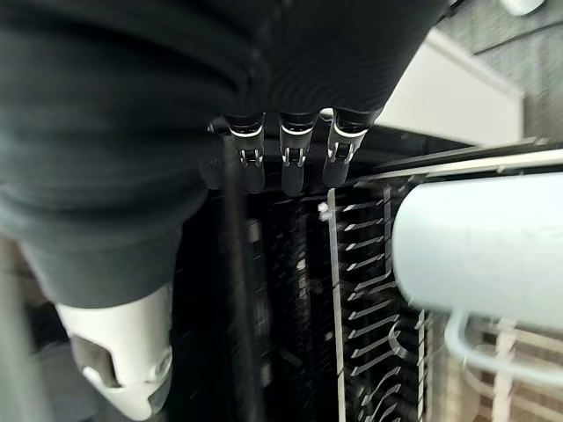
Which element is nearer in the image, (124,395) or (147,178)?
(147,178)

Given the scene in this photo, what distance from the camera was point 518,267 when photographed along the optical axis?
147mm

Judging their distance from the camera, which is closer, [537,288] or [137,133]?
[137,133]

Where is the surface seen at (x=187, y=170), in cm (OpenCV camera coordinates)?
(-1.9, -1.3, 6.6)

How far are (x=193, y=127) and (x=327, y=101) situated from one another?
39 mm

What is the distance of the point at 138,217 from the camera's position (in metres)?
0.062

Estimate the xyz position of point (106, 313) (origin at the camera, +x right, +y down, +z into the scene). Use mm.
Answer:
(-42, 23, 72)

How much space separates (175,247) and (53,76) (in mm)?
48

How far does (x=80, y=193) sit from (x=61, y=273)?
0.074 feet

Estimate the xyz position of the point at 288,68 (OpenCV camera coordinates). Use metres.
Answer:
(0.004, -0.036, 0.062)

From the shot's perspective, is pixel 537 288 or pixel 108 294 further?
pixel 537 288

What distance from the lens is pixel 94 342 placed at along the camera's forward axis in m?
0.075

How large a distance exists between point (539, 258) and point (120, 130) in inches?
7.54

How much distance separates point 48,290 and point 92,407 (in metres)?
0.138

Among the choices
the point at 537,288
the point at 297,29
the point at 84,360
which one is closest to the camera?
the point at 297,29

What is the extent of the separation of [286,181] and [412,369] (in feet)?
0.956

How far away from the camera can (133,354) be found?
80 millimetres

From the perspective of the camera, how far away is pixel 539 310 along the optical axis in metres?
0.141

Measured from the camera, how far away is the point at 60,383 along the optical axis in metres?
0.155

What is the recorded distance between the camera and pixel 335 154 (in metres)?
0.152

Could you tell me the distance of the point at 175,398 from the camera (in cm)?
16.2

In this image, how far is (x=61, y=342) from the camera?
0.154 meters

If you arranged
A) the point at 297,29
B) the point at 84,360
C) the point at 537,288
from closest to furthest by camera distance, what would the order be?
the point at 297,29 → the point at 84,360 → the point at 537,288
